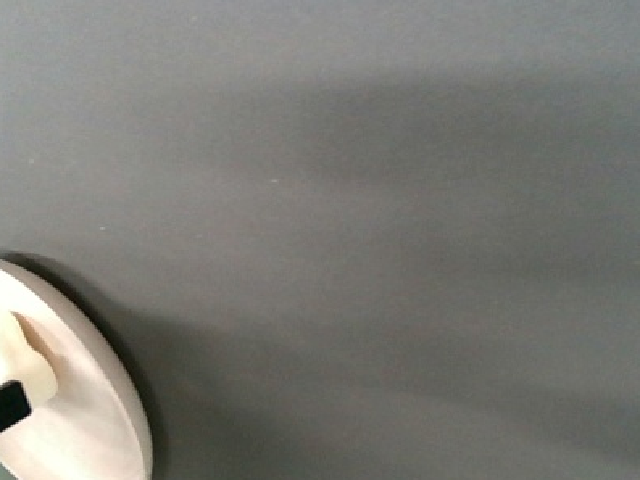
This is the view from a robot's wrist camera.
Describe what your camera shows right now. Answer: A mostly empty dark grey surface is in view, with part of a pale, round-edged plate or dish at the lower left holding a cream-coloured item beside a small black piece.
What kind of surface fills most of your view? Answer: It is a plain, dark grey surface with soft shadows across it.
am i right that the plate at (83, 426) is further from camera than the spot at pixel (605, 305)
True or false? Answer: True
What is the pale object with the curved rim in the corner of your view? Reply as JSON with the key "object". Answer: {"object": "a plate or shallow dish"}
